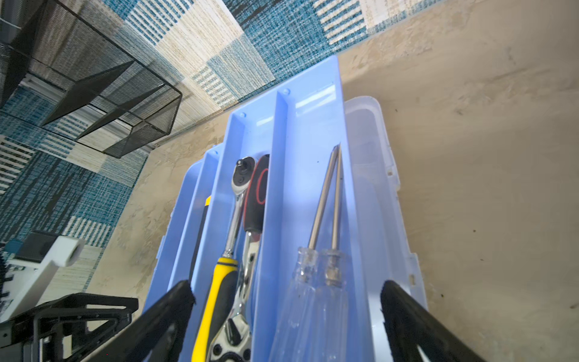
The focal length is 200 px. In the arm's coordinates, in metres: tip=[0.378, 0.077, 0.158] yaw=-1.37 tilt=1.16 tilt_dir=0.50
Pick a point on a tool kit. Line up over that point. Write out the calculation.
Tool kit: at (284, 242)
Going straight down, the gripper lands at: (309, 300)
Offset right in the picture ~ -0.019 m
Offset up in the picture ~ 0.034 m
Picture right, in the arm's axes = (cos(yaw), sin(yaw)) = (cos(-1.37), sin(-1.37)) = (0.199, -0.980)
Picture up, in the arm's axes = (-sin(yaw), cos(yaw)) = (0.980, 0.199)
Move = offset right * picture right + offset up * picture up = -0.019 * (0.199, -0.980) + 0.034 * (0.980, 0.199) = (0.030, 0.025) m
Target = tip + move = (0.378, 0.077) + (0.030, 0.025) = (0.408, 0.102) m
Distance to move = sqrt(0.030**2 + 0.025**2) = 0.039 m
Lined up before moving (within 0.02 m)? 0.039 >= 0.02, so no
